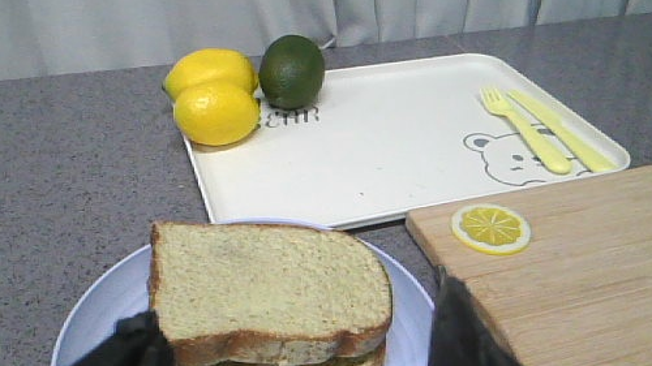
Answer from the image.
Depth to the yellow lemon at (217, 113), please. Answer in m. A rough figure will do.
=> 0.56 m
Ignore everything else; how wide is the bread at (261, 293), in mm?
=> 138 mm
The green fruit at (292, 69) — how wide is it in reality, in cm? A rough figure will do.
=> 6 cm
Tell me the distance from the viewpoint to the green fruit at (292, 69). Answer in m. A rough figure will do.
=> 0.62 m
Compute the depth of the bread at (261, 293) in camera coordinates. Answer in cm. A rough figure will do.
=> 36 cm
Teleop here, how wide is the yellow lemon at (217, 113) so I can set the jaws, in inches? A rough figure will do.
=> 3 in
